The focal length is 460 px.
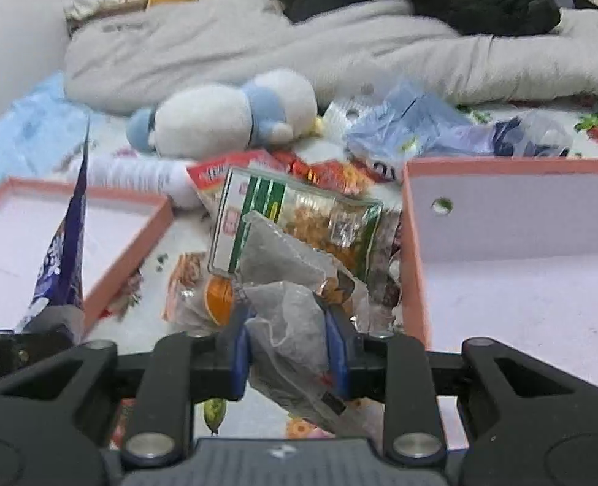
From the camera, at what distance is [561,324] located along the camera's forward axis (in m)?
0.365

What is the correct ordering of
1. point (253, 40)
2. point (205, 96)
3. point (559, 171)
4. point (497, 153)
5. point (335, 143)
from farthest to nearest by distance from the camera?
point (253, 40) > point (335, 143) > point (205, 96) > point (497, 153) > point (559, 171)

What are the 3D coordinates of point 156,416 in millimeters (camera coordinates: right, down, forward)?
(-22, 28, 67)

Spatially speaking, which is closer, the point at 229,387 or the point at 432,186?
the point at 229,387

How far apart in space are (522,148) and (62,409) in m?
0.514

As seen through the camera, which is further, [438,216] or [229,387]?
[438,216]

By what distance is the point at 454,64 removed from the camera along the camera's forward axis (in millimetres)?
670

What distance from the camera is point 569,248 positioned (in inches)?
16.47

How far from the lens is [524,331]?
0.368m

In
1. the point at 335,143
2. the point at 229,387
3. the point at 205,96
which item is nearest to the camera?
the point at 229,387

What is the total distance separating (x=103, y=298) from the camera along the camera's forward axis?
428 millimetres

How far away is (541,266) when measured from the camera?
1.381 ft

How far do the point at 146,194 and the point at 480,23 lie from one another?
674 millimetres

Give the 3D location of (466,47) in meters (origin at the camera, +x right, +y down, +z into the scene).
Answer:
(0.287, -0.325, 0.685)

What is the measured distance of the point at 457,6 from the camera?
0.773 meters

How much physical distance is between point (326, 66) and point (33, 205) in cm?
49.6

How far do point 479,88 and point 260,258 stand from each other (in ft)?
2.102

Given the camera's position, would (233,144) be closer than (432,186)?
No

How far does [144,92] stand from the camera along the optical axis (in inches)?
29.73

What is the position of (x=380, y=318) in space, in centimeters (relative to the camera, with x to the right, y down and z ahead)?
(7.3, 6.9, 40.4)

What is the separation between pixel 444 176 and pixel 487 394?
13.37 inches

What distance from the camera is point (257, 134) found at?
589 mm

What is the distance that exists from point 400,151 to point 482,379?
524 mm
